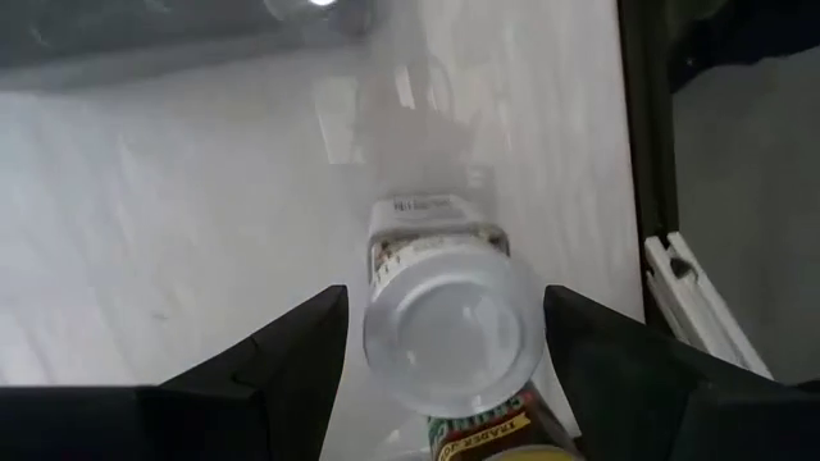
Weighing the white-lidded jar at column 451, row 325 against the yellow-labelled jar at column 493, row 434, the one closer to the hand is the white-lidded jar.
